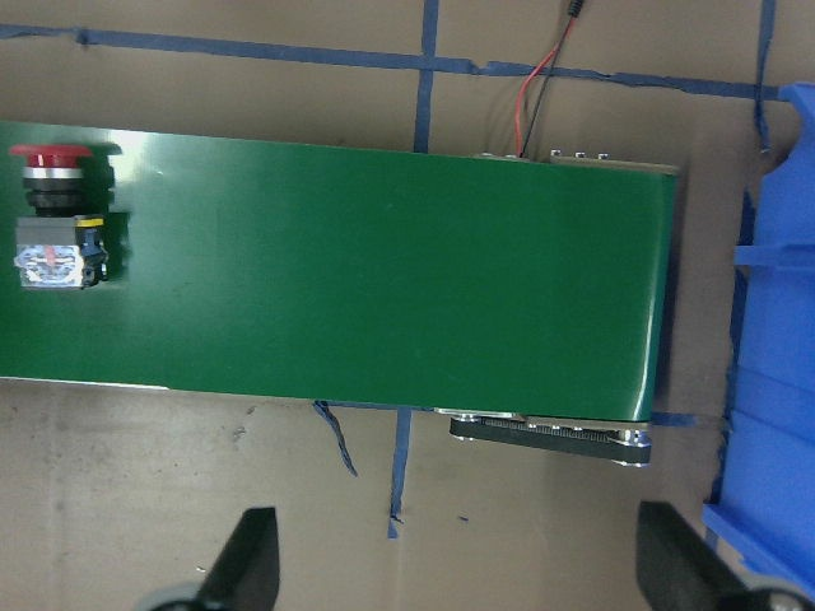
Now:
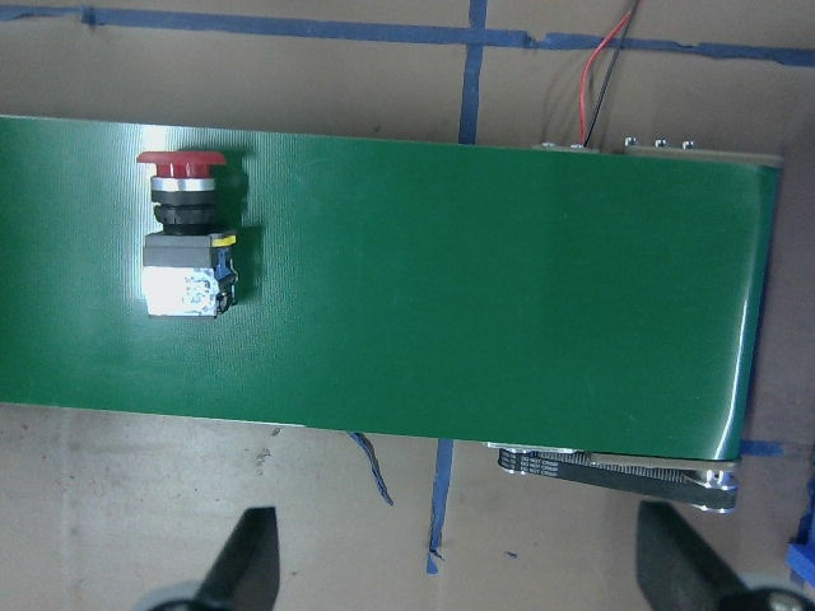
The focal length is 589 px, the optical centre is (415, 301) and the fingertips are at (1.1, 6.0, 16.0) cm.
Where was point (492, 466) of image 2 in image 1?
[445, 437]
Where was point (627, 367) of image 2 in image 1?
[554, 341]
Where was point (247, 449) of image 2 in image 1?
[224, 427]
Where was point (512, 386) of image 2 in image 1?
[456, 358]
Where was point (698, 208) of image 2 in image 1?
[610, 208]
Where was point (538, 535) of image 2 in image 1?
[486, 500]
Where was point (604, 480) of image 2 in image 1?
[542, 444]
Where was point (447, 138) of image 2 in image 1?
[401, 148]
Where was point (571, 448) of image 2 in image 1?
[509, 412]
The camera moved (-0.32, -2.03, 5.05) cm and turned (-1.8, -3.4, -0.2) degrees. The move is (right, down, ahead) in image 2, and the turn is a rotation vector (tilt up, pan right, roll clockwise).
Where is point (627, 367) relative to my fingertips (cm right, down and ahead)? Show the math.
Match in image 1: (554, 341)
Lens distortion: small
With the camera's turn undone = (554, 341) rotated by (1.8, 3.4, 0.2) degrees = (591, 323)
Disparity in y = 323 - 367 = -44 px
Pixels from centre = 323 - 301 = 22 px
Depth = (focal length * move down - pixels from centre * move ahead) / disparity = (589 * (-2.03) - 22 * 5.05) / (-44) = (-1195.67 - 111.1) / (-44) = -1306.77 / (-44) = 29.7 cm
Right of the camera = (x - centre x) * depth / focal length = (627 - 415) * 29.7 / 589 = 10.7 cm
Down from the camera = (y - centre y) * depth / focal length = (367 - 301) * 29.7 / 589 = 3.3 cm
Offset = (right, down, depth) - fingertips = (10.7, 3.3, 29.7) - (1.1, 6.0, 16.0) = (9.6, -2.7, 13.7) cm
Would the fingertips close on that exact spot? no
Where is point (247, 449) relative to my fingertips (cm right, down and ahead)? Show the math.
Match in image 1: (224, 427)
Lens distortion: small
With the camera's turn undone = (224, 427) rotated by (1.8, 3.4, 0.2) degrees = (263, 405)
Disparity in y = 405 - 449 = -44 px
Pixels from centre = 405 - 301 = 104 px
Depth = (focal length * move down - pixels from centre * move ahead) / disparity = (589 * (-2.03) - 104 * 5.05) / (-44) = (-1195.67 - 525.2) / (-44) = -1720.87 / (-44) = 39.1 cm
Right of the camera = (x - centre x) * depth / focal length = (247 - 415) * 39.1 / 589 = -11.2 cm
Down from the camera = (y - centre y) * depth / focal length = (449 - 301) * 39.1 / 589 = 9.8 cm
Offset = (right, down, depth) - fingertips = (-11.2, 9.8, 39.1) - (1.1, 6.0, 16.0) = (-12.3, 3.8, 23.1) cm
Would the fingertips close on that exact spot? no
